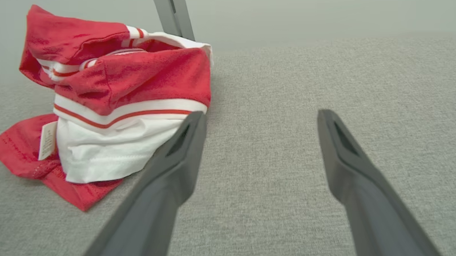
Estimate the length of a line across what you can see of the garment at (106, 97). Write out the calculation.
Actual size ~ 13.2 cm
Endpoints: (88, 182), (122, 23)
Apparent size = sqrt((122 - 88)**2 + (182 - 23)**2) = 163 px
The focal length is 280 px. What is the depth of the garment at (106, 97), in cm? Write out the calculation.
Depth = focal length * actual size / apparent size = 280 * 13.2 / 163 = 22.7 cm
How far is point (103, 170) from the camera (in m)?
0.219
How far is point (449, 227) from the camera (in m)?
0.175
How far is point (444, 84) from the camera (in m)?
0.300
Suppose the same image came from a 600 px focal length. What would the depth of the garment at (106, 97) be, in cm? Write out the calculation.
Depth = focal length * actual size / apparent size = 600 * 13.2 / 163 = 48.6 cm
